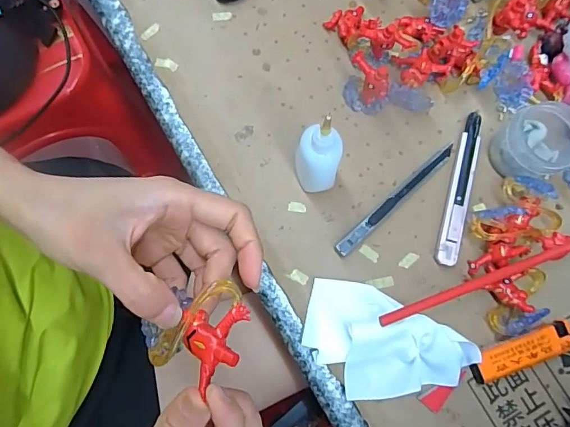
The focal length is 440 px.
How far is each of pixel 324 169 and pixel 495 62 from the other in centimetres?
18.0

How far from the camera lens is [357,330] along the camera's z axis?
1.070 ft

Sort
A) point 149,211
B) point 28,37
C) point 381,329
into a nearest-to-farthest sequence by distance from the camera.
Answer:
point 149,211 → point 381,329 → point 28,37

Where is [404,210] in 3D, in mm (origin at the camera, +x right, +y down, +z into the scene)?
(96, -2, 364)

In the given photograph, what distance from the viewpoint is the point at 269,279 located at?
1.162ft

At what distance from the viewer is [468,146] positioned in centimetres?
37.8

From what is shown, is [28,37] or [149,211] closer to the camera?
[149,211]

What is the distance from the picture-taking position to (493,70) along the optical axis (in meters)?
0.373

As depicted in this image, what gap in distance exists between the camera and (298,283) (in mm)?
346

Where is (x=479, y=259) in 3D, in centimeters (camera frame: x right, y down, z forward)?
(15.3, 3.6, 35.6)

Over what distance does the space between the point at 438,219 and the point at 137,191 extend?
24.9cm

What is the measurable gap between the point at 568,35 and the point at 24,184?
1.363 feet

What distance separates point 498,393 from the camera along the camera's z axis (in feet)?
1.120

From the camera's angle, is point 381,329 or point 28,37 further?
point 28,37

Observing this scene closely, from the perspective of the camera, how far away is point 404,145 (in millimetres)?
378

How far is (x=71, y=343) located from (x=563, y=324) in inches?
15.74

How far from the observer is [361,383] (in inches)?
13.02

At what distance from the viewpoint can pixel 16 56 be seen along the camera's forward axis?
2.064 ft

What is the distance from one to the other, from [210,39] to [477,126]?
241mm

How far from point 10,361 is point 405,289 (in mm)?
309

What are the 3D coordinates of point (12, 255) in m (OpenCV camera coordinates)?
(-0.224, 0.034, 0.348)

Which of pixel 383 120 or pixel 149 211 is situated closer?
pixel 149 211

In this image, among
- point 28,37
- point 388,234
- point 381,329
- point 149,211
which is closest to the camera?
point 149,211
